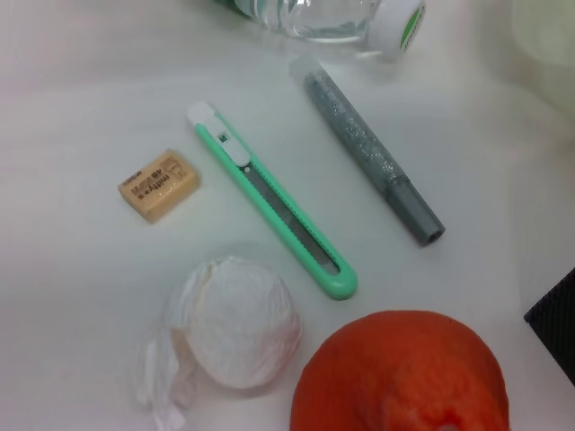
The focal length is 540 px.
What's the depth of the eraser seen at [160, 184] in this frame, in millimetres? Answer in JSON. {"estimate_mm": 258}
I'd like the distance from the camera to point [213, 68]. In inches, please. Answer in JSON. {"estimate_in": 12.3}
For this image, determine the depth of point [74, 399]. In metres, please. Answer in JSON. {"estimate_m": 0.219}
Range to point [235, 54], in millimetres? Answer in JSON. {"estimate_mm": 318}
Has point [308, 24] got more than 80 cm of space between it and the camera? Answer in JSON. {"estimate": false}
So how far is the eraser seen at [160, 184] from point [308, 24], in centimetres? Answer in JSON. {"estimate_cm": 14.4}
